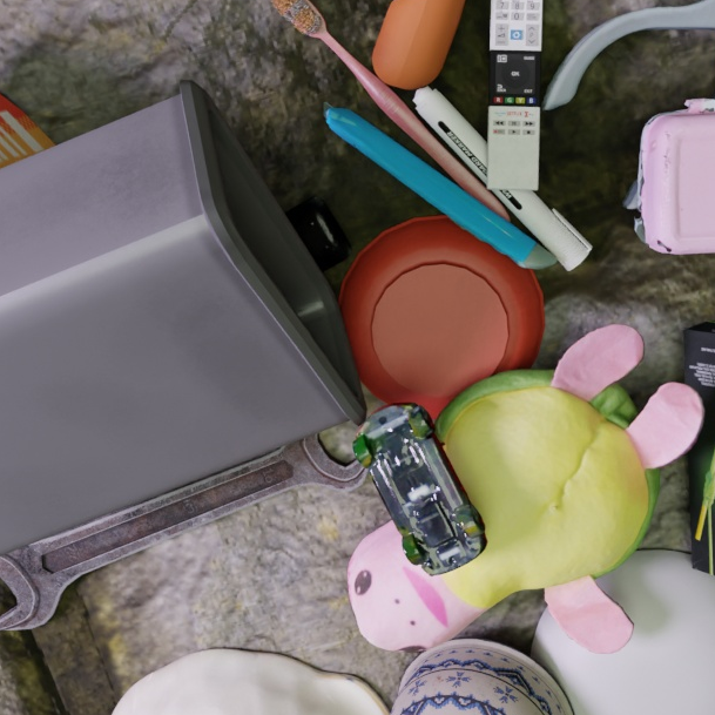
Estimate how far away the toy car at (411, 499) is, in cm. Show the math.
Edges: (379, 409), (458, 568)
Actual size across the view ≈ 9.2 cm
Size in the image = √((458 − 379)² + (568 − 409)²) = 178 px
Focal length ≈ 1080 px
Depth = focal length × actual size ÷ size in the image = 1080 × 9.2 ÷ 178 = 55.8 cm
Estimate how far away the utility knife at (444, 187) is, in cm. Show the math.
Edges: (325, 109), (545, 268)
Actual size across the view ≈ 15.1 cm
Size in the image = √((545 − 325)² + (268 − 109)²) = 271 px
Depth = focal length × actual size ÷ size in the image = 1080 × 15.1 ÷ 271 = 60.2 cm
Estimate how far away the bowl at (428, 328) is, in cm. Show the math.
Edges: (341, 313), (544, 313)
Actual size across the view ≈ 11.6 cm
Size in the image = 544 − 341 = 203 px
Depth = focal length × actual size ÷ size in the image = 1080 × 11.6 ÷ 203 = 61.7 cm
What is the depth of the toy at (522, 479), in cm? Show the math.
Edges: (361, 633), (698, 394)
Actual size across the view ≈ 23.4 cm
Size in the image = √((698 − 361)² + (633 − 394)²) = 413 px
Depth = focal length × actual size ÷ size in the image = 1080 × 23.4 ÷ 413 = 61.2 cm
